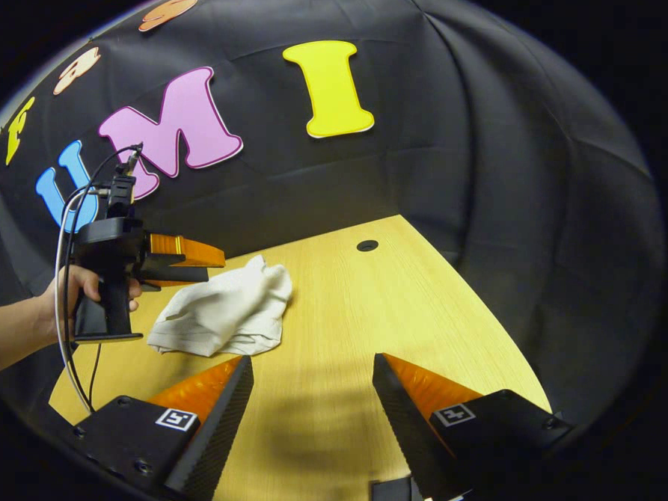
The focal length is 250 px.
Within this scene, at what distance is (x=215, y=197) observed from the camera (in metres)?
0.567

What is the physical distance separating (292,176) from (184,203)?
1.025 feet

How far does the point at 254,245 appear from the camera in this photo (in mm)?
695

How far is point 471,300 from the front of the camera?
0.350m

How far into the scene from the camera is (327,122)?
1.641 ft

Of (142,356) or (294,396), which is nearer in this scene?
(294,396)

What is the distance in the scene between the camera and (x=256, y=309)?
41.6 centimetres

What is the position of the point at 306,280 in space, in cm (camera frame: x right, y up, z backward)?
(-6.2, -7.8, -53.4)

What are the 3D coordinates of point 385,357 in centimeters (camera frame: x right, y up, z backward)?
(3.6, -7.8, -13.9)

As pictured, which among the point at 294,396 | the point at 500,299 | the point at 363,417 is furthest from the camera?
the point at 500,299

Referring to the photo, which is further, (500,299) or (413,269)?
(500,299)

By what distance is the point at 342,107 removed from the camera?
48.0cm

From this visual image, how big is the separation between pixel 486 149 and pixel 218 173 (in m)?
0.717

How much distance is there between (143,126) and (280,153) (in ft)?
1.251

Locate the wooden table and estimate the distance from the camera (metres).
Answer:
(346, 318), 0.406 metres

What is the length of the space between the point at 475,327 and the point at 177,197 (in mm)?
743

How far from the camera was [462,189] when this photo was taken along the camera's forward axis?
63.7 centimetres

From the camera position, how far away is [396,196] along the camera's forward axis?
67.2 cm
